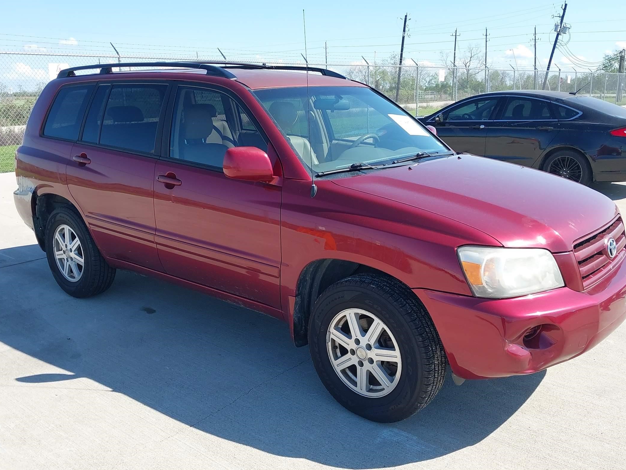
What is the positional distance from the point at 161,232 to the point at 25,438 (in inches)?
63.0

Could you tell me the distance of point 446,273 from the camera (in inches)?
115

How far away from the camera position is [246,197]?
12.2 feet

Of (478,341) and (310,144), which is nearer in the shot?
(478,341)

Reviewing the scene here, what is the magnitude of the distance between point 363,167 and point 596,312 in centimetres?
152

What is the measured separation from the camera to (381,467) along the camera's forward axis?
2949mm

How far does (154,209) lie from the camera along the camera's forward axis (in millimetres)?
4306

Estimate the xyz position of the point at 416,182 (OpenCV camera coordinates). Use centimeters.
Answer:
(59, -30, 351)

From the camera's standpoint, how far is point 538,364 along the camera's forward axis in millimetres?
2923

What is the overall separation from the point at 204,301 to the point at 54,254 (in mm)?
1377

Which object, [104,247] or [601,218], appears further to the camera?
[104,247]

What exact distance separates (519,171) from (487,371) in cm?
161

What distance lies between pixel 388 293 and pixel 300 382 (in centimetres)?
106

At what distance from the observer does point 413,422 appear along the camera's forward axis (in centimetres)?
335

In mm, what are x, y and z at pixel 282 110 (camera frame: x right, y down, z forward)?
(-193, -781, 3905)

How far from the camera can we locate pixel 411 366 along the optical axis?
3.06 metres

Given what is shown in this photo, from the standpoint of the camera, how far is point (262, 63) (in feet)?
15.8

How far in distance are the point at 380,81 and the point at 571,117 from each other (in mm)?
12189

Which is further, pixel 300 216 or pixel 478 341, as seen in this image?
pixel 300 216

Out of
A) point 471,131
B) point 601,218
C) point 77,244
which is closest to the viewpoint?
point 601,218

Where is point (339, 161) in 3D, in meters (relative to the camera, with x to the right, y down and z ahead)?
(0.16, -0.45, 3.80)

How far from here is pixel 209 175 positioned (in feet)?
13.0

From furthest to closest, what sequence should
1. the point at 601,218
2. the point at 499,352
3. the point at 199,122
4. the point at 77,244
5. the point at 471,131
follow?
the point at 471,131
the point at 77,244
the point at 199,122
the point at 601,218
the point at 499,352
